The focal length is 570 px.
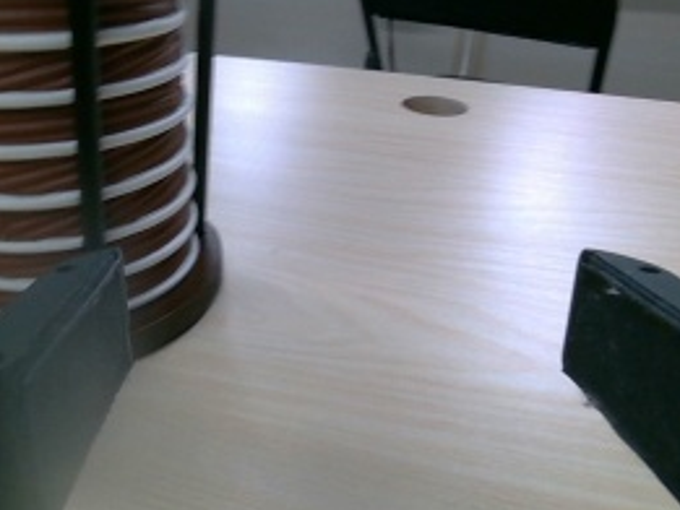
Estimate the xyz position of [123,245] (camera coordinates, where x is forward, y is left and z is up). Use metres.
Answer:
(0.172, 0.068, 0.003)

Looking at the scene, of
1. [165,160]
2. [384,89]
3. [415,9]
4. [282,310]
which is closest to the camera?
[165,160]

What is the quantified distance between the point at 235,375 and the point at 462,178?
7.66 inches

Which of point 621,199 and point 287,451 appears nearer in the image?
point 287,451

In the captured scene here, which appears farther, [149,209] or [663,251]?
[663,251]

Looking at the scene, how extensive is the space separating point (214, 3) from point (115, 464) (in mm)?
148

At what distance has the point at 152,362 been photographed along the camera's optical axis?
184 mm

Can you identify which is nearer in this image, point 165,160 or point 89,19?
point 89,19

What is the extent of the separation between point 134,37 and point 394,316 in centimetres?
13.0

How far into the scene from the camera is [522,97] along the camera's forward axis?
46.6cm

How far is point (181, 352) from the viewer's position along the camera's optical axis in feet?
0.62

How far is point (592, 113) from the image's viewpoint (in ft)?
1.44

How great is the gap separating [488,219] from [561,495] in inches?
6.07

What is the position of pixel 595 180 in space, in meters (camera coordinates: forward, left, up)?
(0.332, -0.144, 0.042)

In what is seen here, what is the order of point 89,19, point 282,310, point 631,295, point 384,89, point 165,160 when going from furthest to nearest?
point 384,89 → point 282,310 → point 165,160 → point 89,19 → point 631,295

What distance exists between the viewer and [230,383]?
180 millimetres

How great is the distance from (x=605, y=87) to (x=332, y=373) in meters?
1.53

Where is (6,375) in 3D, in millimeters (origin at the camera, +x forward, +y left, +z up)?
(61, 38, -14)

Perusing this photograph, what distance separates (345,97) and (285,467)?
0.34 meters

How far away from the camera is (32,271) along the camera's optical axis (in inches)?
6.42

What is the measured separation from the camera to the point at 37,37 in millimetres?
130

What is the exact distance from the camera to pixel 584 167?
0.35 meters

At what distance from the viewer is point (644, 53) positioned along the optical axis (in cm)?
142.3
